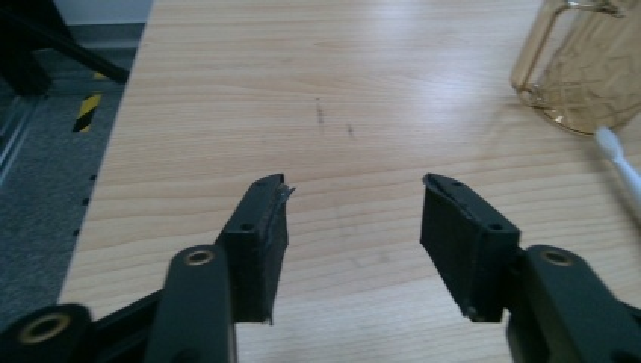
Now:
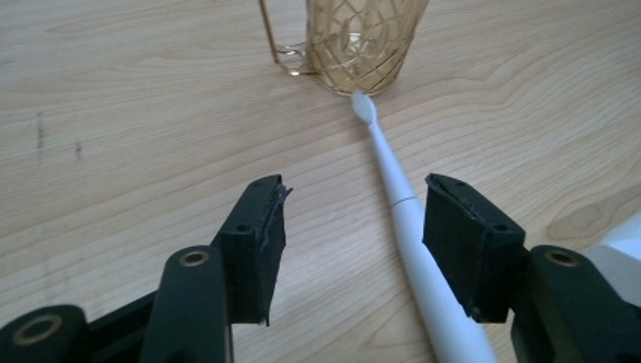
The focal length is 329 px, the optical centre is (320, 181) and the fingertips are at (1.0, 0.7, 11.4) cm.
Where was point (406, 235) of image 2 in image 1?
out of view
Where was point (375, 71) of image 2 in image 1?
[613, 116]
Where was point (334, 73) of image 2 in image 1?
[570, 111]
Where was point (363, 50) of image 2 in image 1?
[608, 95]
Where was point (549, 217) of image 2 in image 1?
out of view
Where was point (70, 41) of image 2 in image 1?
[333, 53]
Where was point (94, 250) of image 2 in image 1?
[374, 208]
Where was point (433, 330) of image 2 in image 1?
out of view
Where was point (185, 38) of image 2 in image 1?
[422, 65]
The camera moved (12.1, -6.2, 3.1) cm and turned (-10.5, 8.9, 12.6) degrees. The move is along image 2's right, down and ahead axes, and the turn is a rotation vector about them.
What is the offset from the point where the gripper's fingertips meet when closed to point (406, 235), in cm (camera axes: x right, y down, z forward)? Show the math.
Match in image 1: out of view, so can't triangulate
Depth ≈ 17.5 cm
Right of the camera = (x − centre x) × depth / focal length = (406 − 320) × 17.5 / 329 = 4.6 cm
Down from the camera = (y − centre y) × depth / focal length = (235 − 181) × 17.5 / 329 = 2.9 cm
Offset = (right, down, depth) − fingertips = (4.6, 2.9, 17.5) − (1.0, 0.7, 11.4) = (3.6, 2.2, 6.1) cm
Is that point where the fingertips would close? no
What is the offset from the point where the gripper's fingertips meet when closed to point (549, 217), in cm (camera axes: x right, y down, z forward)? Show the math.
Match in image 1: out of view, so can't triangulate
Depth ≈ 20.3 cm
Right of the camera ≈ 14.3 cm
Down from the camera ≈ 2.2 cm
Offset = (right, down, depth) − fingertips = (14.3, 2.2, 20.3) − (1.0, 0.7, 11.4) = (13.3, 1.5, 8.9) cm
Is that point where the fingertips would close? no
